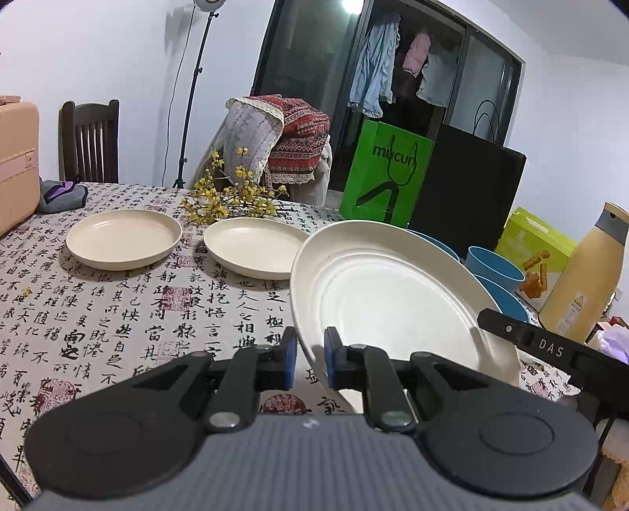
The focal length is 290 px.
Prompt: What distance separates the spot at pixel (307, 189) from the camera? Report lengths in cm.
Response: Around 137.3 centimetres.

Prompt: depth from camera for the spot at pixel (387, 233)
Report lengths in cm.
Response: Depth: 25.9 centimetres.

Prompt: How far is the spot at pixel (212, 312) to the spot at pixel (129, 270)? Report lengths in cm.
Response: Approximately 15.2 centimetres.

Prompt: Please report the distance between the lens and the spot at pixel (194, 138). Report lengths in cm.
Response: It's 168.6 centimetres away.

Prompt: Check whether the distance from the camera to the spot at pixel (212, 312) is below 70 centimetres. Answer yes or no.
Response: yes

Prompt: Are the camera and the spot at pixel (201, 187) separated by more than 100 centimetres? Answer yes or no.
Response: no

